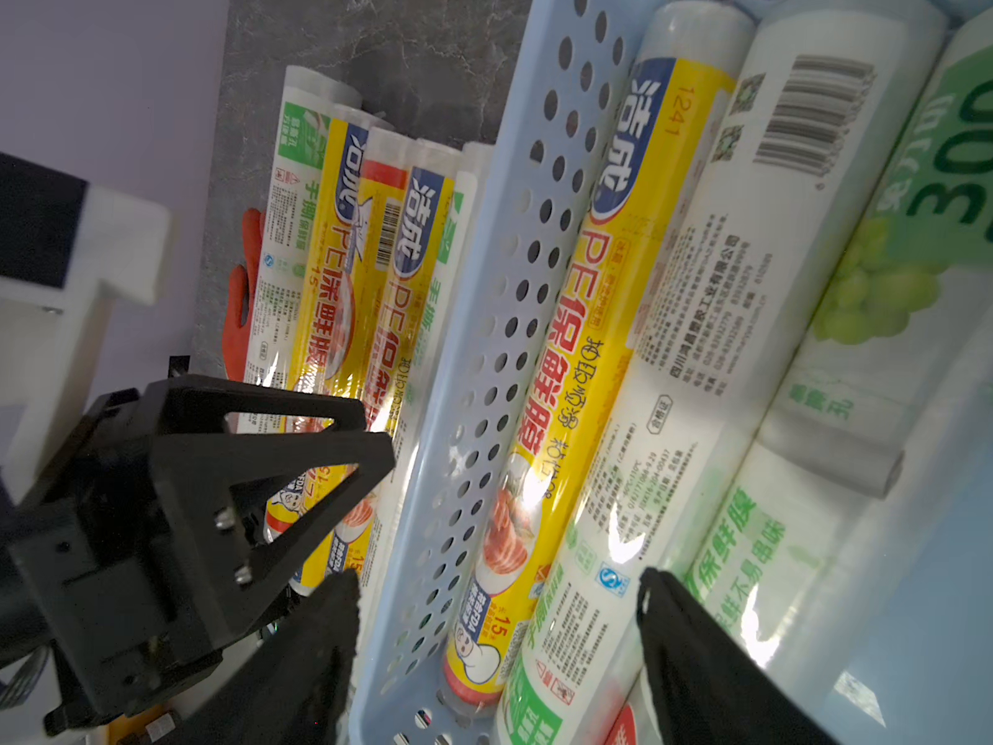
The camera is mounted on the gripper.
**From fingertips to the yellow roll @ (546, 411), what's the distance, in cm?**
about 9 cm

